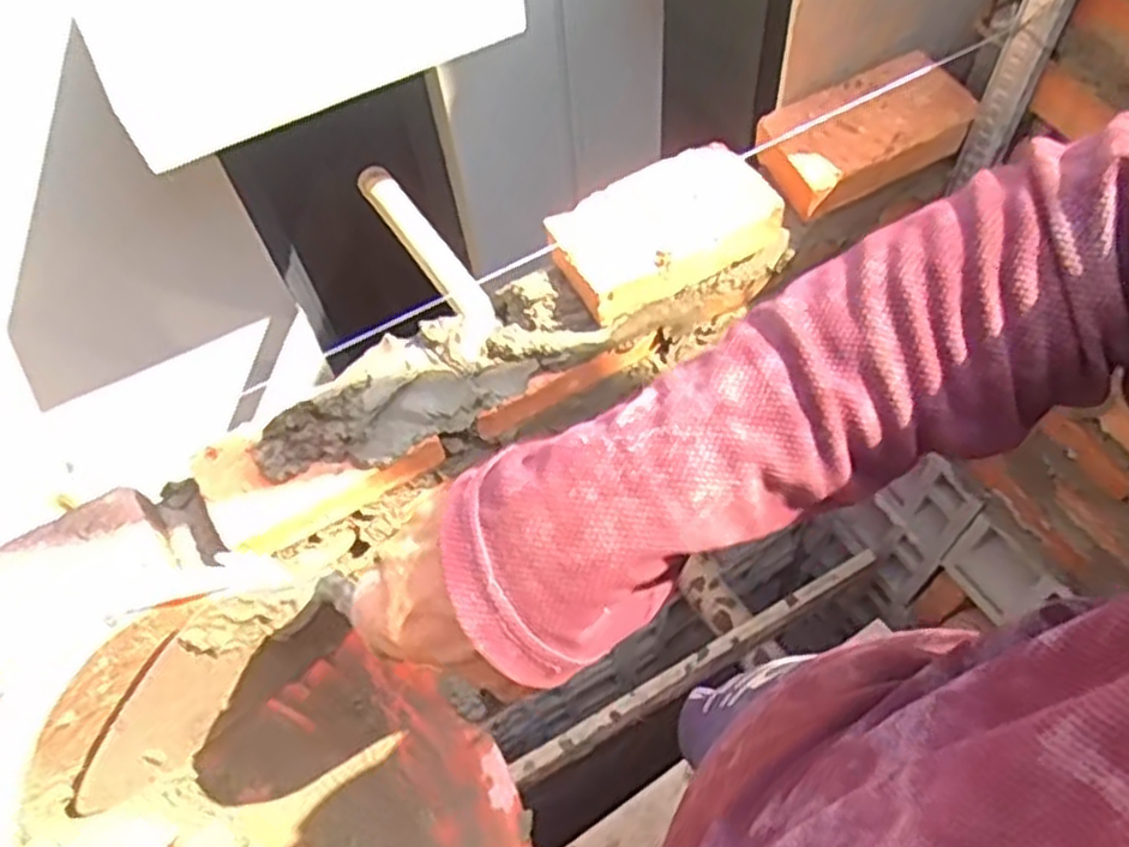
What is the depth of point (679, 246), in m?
0.752
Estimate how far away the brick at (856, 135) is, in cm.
82.3
